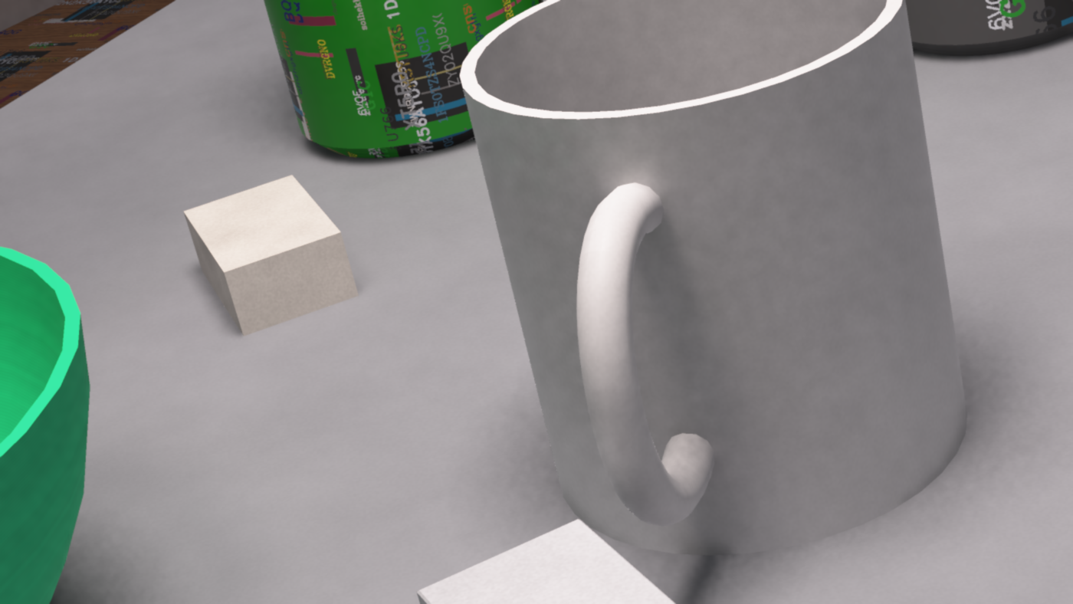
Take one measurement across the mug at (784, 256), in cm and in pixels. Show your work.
Real size ≈ 8.6 cm
Opposite edges: (514, 296), (940, 233)
Apparent size = √((940 − 514)² + (296 − 233)²) = 431 px
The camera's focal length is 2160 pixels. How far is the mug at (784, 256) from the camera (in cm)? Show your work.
Depth = focal length × real size ÷ apparent size = 2160 × 8.6 ÷ 431 = 43.1 cm
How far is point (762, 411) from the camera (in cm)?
41.5
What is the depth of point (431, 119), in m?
0.659
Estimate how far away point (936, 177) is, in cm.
57.1
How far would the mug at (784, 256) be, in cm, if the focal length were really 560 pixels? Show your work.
Depth = focal length × real size ÷ apparent size = 560 × 8.6 ÷ 431 = 11.2 cm
